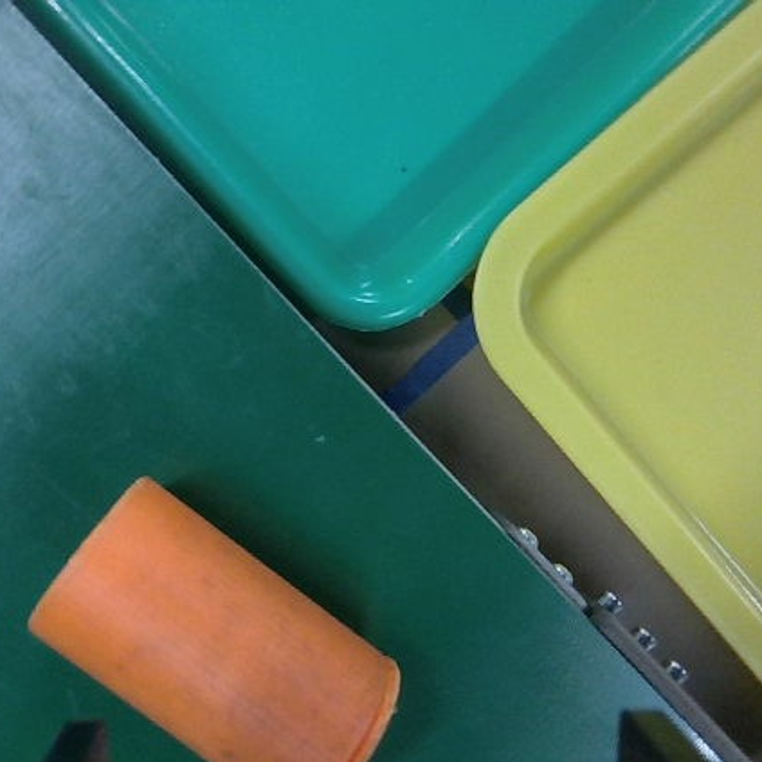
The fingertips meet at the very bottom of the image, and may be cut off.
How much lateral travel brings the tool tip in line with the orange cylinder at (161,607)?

Left: 42 millimeters.

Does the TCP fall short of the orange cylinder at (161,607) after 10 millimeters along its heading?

Yep.

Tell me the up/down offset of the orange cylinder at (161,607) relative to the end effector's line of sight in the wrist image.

Up: 15 millimeters.

